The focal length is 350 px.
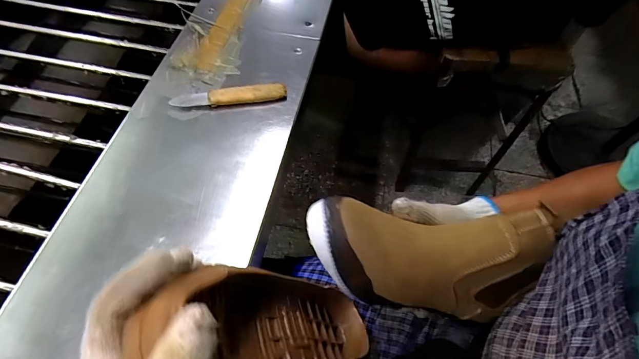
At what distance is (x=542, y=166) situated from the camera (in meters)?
1.33

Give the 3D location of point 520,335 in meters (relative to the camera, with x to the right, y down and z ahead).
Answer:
(0.170, 0.132, 0.292)

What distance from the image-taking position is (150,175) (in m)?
0.43

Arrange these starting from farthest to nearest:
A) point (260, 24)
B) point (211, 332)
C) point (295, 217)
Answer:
point (295, 217) → point (260, 24) → point (211, 332)

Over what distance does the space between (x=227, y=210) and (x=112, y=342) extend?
21.9 centimetres

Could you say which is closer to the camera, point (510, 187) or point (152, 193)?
point (152, 193)

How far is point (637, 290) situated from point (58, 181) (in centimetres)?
62.5

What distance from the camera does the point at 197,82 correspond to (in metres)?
0.53

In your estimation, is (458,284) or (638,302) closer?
(638,302)

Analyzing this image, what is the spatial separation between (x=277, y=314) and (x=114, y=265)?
0.620 ft

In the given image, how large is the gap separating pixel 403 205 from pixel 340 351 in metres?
0.20

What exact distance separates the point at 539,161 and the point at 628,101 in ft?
2.17

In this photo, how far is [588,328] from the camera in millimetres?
228

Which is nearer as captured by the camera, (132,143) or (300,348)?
(300,348)

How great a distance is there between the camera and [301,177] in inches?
49.60

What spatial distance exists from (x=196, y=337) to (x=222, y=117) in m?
0.36

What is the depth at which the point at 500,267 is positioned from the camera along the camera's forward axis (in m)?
0.32

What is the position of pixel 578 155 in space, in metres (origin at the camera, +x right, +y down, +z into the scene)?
(1.011, -0.095, 1.347)

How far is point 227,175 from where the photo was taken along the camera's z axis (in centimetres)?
44.1

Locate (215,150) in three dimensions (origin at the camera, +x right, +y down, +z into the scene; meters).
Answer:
(-0.140, -0.040, 0.463)

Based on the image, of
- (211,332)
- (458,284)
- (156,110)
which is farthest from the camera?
(156,110)

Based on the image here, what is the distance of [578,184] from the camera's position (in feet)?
1.33

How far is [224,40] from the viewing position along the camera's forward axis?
1.878 feet
